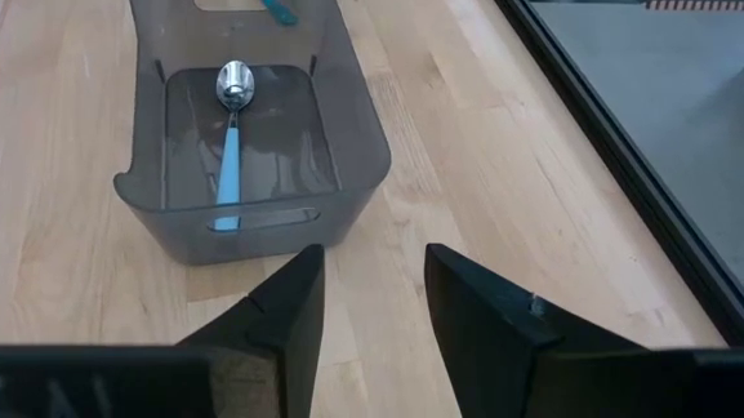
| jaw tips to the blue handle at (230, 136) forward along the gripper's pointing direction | 0.203 meters |
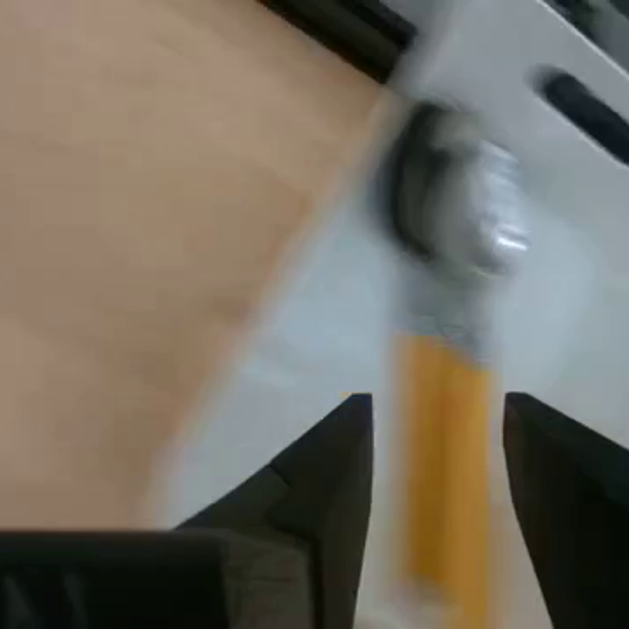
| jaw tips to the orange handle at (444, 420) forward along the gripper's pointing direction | 0.107 meters |
